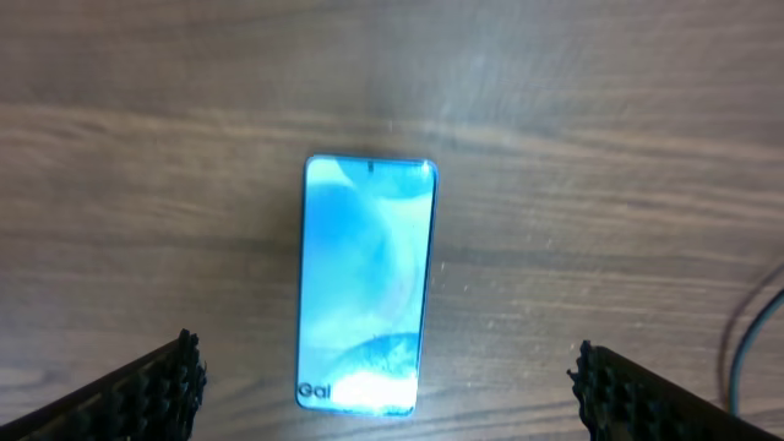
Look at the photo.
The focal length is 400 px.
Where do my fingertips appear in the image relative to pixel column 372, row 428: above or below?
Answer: above
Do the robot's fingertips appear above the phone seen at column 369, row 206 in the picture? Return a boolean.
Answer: false
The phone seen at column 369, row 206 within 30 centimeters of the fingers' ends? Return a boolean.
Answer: true
